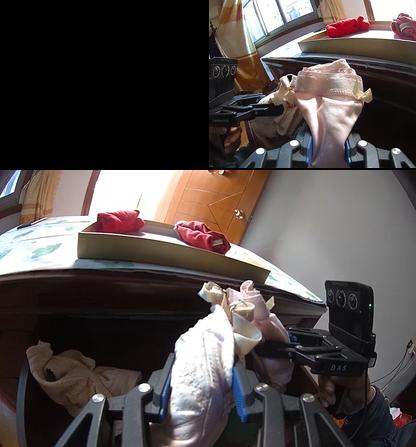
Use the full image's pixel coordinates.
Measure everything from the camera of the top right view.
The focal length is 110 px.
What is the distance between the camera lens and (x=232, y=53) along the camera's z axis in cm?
155.5

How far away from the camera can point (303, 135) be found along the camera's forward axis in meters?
0.092

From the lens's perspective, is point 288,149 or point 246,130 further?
point 246,130

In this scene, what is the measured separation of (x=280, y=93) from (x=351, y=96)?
0.382 feet

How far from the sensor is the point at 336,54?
213 mm

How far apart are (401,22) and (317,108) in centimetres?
23.2

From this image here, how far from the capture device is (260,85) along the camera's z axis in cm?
198.8

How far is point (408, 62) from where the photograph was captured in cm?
9.4

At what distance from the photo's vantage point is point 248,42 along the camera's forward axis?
1.707 m

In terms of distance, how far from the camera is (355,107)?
0.093 metres

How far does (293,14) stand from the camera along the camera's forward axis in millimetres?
1470

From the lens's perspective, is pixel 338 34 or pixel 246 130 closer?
pixel 246 130

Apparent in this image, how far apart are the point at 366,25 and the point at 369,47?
28.6cm

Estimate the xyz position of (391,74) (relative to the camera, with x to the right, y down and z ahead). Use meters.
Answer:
(0.087, -0.012, 0.106)

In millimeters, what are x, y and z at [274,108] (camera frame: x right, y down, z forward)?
(-64, 40, 181)

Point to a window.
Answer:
[277, 5]

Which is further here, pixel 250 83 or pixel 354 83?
pixel 250 83

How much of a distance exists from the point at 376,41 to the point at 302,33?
4.721 ft

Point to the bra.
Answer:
(287, 112)
